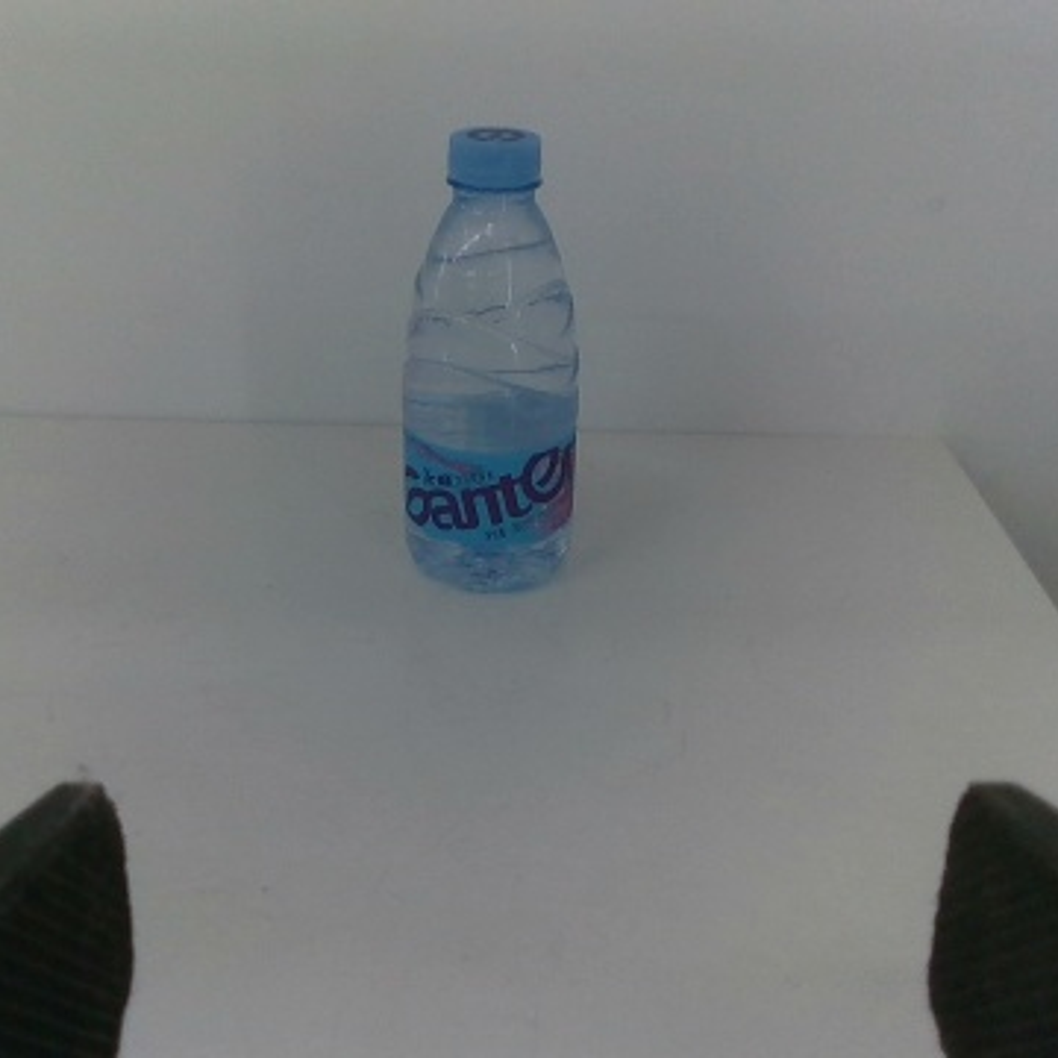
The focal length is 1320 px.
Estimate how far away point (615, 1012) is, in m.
0.33
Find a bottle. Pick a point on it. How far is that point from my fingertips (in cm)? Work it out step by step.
Where the fingertips would meet: at (526, 894), depth ~ 11.9 cm
Bottle: at (495, 354), depth ~ 47.4 cm
Forward = object depth - fingertip depth = 47.4 - 11.9 = 35.5 cm
Right of the fingertips ~ 1.1 cm
Down from the fingertips ~ -9.7 cm
Straight-line distance = sqrt(forward**2 + right**2 + down**2) = sqrt(35.5**2 + 1.1**2 + (-9.7)**2) = 36.8 cm
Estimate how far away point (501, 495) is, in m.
0.49
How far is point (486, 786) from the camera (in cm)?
40.9
